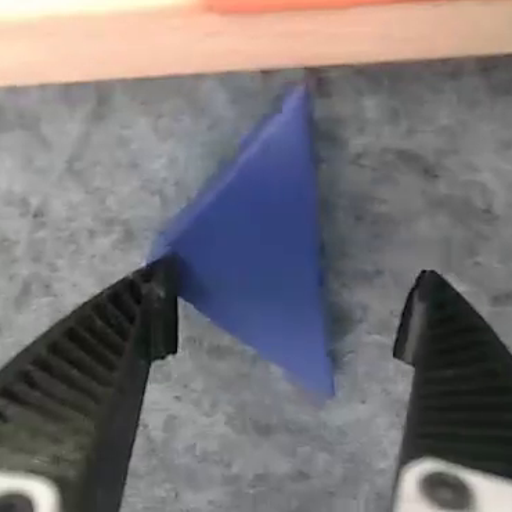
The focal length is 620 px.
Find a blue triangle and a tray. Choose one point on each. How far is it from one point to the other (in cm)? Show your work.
Blue triangle: pixel (258, 222), depth ~ 11.3 cm
Tray: pixel (188, 49), depth ~ 10.3 cm
Difference in the image plane ~ 3.2 cm
Depth difference = 11.3 - 10.3 = 1.0 cm
Straight-line distance = sqrt(difference in the image plane**2 + depth difference**2) = sqrt(3.2**2 + 1.0**2) = 3.4 cm
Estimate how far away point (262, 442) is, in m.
0.142
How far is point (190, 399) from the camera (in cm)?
13.8
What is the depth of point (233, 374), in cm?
13.6
